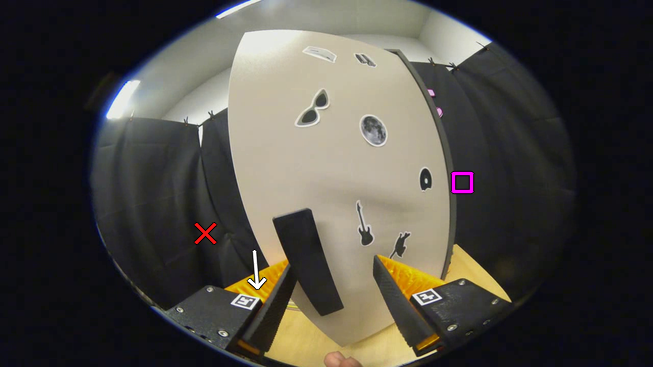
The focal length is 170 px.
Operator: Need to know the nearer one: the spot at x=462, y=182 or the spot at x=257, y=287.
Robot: The spot at x=257, y=287 is nearer.
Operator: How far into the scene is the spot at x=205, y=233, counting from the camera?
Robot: Depth: 77.5 centimeters.
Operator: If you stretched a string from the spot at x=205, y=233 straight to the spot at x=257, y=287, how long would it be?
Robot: The distance is about 102.2 centimeters.
